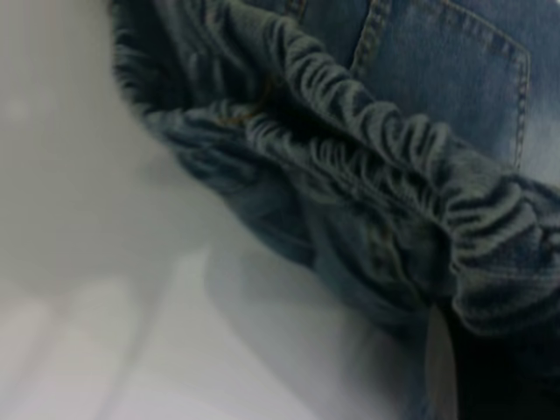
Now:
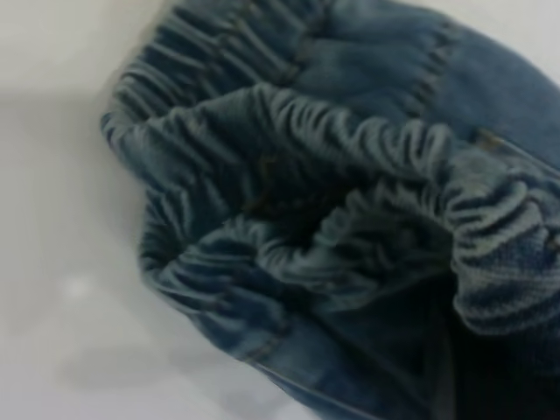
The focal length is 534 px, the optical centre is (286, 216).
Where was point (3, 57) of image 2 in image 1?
out of view
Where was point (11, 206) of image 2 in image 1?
out of view
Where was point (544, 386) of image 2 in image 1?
on the gripper
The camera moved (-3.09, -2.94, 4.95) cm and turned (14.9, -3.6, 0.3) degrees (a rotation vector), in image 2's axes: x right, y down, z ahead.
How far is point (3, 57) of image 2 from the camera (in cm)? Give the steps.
Same point in image 1: out of view, so can't triangulate
Estimated depth ~ 13.6 cm
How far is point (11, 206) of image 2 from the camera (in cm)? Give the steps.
Same point in image 1: out of view, so can't triangulate
Estimated depth ~ 13.2 cm
